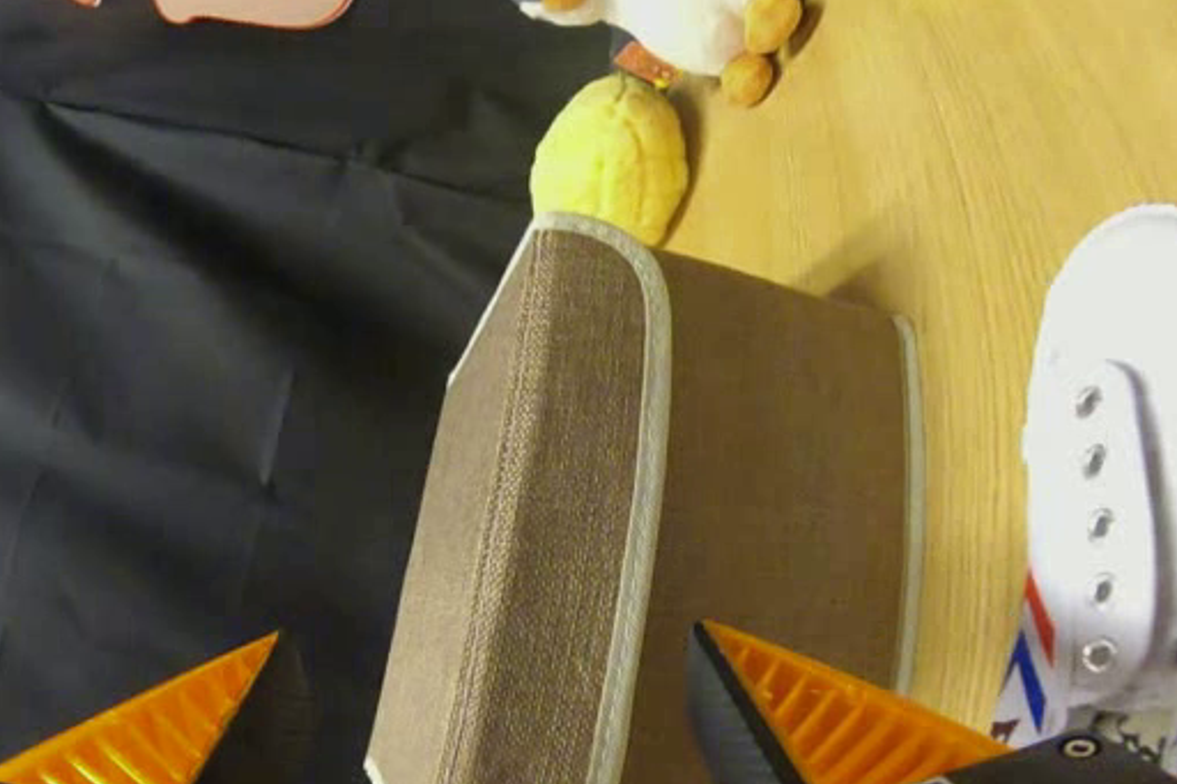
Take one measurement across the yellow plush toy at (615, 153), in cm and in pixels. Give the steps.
Real size ≈ 12.4 cm
Opposite edges: (547, 134), (691, 174)
Size in the image = √((691 - 547)² + (174 - 134)²) = 149 px
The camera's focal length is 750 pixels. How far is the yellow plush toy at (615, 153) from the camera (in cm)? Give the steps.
Depth = focal length · real size / size in the image = 750 · 12.4 / 149 = 62.4 cm
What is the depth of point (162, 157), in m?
1.17
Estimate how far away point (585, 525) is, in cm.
21.6
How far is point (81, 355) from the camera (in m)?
1.04
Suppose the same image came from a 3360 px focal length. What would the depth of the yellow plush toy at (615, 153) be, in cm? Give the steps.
Depth = focal length · real size / size in the image = 3360 · 12.4 / 149 = 279.6 cm
